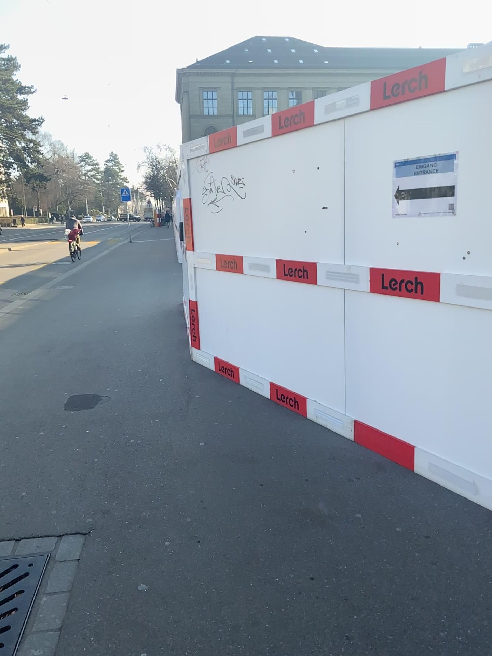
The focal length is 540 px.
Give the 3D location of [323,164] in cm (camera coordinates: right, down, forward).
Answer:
(49, -99, 342)

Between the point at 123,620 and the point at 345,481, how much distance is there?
138 centimetres

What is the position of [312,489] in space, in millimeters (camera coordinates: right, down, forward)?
(361, 899, 2898)

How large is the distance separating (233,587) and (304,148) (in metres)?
2.63

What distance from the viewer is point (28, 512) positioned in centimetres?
282

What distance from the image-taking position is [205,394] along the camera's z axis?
14.9ft

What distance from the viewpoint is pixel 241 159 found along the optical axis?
432 cm

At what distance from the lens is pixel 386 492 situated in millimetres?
2828

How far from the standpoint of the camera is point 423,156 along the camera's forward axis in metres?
2.72

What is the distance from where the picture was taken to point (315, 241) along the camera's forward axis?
3594 millimetres

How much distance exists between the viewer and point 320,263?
3580 millimetres

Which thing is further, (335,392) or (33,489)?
(335,392)

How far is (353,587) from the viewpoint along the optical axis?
7.01 ft

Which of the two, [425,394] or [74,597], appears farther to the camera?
[425,394]

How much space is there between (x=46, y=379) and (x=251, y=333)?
1940mm

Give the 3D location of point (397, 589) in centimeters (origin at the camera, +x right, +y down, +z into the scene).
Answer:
(59, 104, 211)

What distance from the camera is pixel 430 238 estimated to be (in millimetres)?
2758

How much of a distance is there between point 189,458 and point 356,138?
2.14 m

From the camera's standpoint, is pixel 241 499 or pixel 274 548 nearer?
pixel 274 548

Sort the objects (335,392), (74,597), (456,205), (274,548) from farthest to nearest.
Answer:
(335,392)
(456,205)
(274,548)
(74,597)

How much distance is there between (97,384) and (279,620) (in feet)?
10.5

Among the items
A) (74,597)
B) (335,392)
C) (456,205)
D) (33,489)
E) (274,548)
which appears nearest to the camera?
(74,597)

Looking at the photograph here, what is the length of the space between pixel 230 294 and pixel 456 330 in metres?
2.42
